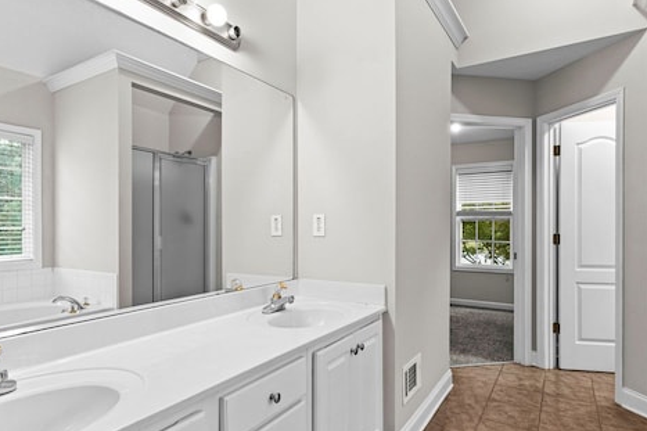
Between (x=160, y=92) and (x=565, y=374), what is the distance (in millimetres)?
3535

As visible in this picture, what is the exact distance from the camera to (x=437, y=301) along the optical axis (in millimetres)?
2745

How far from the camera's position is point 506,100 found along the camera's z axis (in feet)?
11.5

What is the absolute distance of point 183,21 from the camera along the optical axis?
1.73m

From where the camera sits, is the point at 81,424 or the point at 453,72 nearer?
the point at 81,424

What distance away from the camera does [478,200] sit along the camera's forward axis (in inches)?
240

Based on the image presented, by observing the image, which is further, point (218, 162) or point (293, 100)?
point (293, 100)

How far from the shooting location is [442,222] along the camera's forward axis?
2.87m

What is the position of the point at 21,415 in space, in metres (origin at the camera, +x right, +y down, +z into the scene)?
(-0.72, 0.47, 0.96)

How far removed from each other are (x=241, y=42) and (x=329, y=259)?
120 centimetres

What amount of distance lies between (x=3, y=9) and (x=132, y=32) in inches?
16.4

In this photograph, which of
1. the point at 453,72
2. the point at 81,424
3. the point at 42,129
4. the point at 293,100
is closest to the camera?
the point at 81,424

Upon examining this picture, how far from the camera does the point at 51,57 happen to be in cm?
127

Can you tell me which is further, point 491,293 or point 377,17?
point 491,293

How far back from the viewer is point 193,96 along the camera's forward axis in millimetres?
1766

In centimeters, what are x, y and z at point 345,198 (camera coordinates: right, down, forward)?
(12, -9, 221)

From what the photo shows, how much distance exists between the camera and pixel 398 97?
2.10 metres

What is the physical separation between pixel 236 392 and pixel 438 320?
195cm

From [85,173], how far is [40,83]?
0.29m

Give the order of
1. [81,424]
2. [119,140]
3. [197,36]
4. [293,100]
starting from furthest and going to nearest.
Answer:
[293,100] > [197,36] > [119,140] > [81,424]

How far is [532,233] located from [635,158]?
976mm

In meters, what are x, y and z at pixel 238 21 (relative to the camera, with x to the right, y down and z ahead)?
(-0.41, -0.95, 2.01)

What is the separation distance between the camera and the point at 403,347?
219 centimetres
